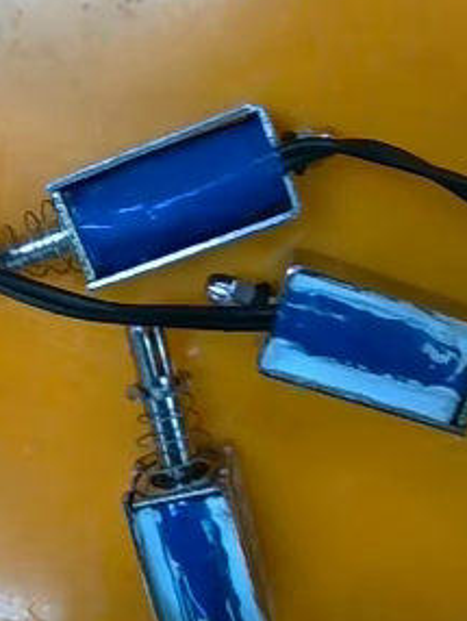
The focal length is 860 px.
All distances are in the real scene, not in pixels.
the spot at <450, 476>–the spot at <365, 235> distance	1.5 inches
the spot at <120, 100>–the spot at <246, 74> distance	0.7 inches
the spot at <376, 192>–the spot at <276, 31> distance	1.0 inches
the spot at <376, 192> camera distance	4.7 inches
